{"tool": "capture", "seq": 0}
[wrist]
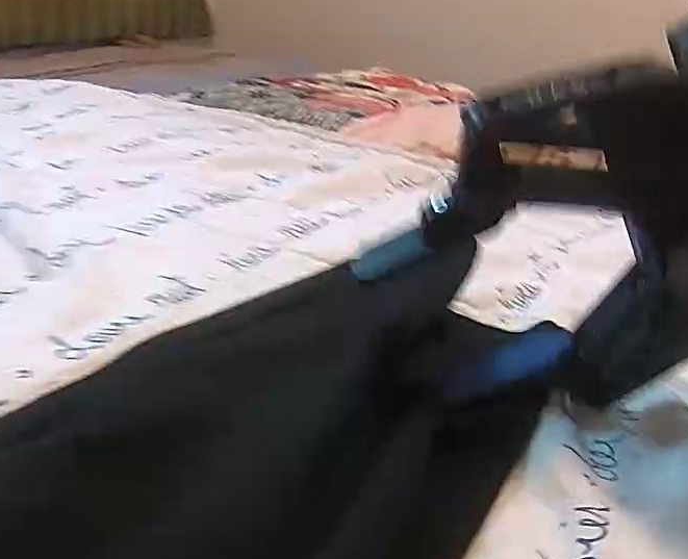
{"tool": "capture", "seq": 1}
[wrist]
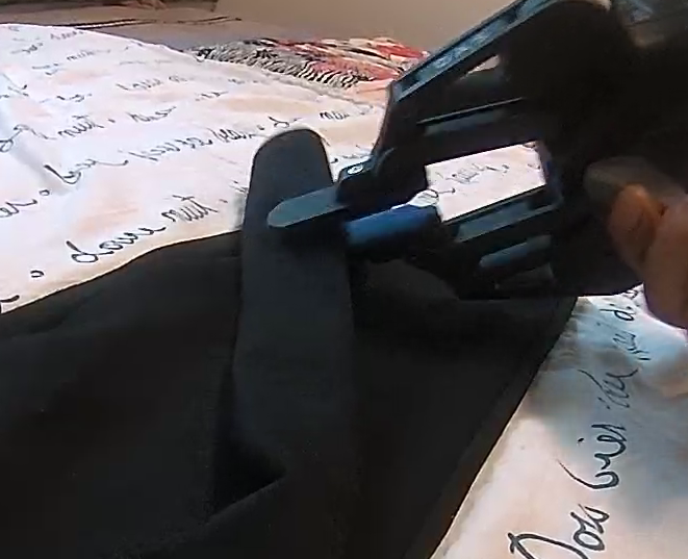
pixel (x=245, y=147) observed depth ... 0.439 m
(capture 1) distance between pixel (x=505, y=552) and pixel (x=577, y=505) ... 0.030 m
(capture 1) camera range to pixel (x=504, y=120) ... 0.236 m
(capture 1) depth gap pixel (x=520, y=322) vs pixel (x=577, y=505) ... 0.088 m
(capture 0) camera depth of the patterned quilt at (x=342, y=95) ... 1.226 m
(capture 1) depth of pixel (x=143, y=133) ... 0.428 m
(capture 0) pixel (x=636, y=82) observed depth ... 0.205 m
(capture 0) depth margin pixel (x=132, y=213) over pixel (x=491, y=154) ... 0.201 m
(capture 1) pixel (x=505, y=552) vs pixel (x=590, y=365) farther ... pixel (x=590, y=365)
